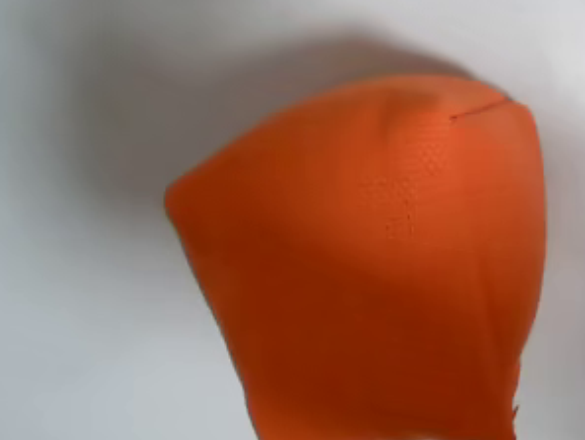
**hey which is further back, pixel (18, 186) or the orange bag @ (371, 271)**
Pixel (18, 186).

**I want the one farther from the camera, pixel (79, 423) or pixel (438, 310).**
Pixel (79, 423).

**Does pixel (166, 48) lie farther from the camera than pixel (264, 362)?**
Yes.

**In this picture, how far from the camera is pixel (109, 22)?**
About 18.5 centimetres.

**Estimate the real-world distance between pixel (79, 423) and the orange bag @ (371, 271).**
About 16.7 centimetres.

**how far away is pixel (292, 202) from the camera in this shot**
About 10.7 centimetres.

**Measure how far pixel (109, 22) and pixel (264, 362) are from each other.**
About 10.8 centimetres.

